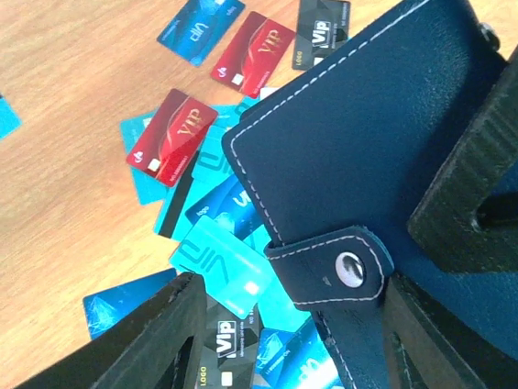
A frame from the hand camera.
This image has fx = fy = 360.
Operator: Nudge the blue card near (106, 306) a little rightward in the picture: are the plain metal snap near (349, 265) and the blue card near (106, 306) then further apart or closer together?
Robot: Closer together.
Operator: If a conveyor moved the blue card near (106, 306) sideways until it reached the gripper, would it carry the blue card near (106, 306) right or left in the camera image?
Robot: Right.
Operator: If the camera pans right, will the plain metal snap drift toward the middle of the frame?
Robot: Yes.
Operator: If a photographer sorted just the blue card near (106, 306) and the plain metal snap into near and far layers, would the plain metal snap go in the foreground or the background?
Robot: The foreground.
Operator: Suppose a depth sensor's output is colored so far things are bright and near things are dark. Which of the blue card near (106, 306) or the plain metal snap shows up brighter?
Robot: The blue card.
